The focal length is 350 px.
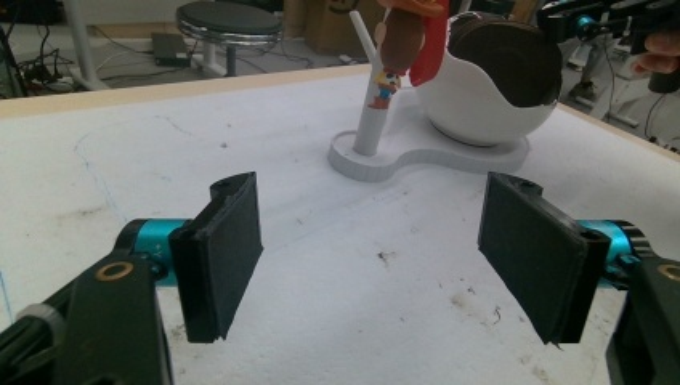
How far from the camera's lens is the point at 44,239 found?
179mm

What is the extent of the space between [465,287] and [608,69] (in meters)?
3.318

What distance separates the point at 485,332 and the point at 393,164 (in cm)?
14.5

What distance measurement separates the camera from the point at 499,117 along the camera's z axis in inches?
11.80

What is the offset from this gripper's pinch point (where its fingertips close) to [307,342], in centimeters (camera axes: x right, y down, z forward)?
(-2.5, 6.4, 5.1)

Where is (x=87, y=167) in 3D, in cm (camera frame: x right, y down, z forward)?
(-16.7, -1.7, 22.9)

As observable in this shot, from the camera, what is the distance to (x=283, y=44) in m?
2.596

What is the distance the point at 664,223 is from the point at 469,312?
27.0cm

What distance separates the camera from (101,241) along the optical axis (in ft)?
0.608

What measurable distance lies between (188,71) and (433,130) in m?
1.888

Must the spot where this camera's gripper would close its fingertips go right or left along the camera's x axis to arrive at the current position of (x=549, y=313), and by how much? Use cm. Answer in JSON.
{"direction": "right", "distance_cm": 3.8}

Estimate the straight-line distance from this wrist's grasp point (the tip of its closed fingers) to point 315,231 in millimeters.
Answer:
115

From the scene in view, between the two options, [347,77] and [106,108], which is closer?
[106,108]

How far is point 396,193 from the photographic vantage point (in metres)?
0.278

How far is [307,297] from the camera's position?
184 mm

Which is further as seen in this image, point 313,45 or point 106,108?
point 313,45

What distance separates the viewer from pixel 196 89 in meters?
0.354

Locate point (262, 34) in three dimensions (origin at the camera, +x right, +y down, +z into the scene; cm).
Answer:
(-22.8, -46.3, 101.5)

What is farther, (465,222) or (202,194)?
(465,222)

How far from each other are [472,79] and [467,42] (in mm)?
46

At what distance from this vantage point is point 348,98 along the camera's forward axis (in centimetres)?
41.0

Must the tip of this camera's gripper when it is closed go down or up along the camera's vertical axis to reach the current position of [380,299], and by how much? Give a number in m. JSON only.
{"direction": "down", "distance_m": 0.052}

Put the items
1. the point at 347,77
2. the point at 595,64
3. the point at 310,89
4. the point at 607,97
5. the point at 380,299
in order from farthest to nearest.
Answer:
the point at 595,64 → the point at 607,97 → the point at 347,77 → the point at 310,89 → the point at 380,299

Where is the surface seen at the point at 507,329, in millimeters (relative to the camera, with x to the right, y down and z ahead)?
(94, 77, 194)

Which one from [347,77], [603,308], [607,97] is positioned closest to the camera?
[603,308]

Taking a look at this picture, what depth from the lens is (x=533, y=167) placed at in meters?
0.365

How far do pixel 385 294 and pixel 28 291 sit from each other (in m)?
0.172
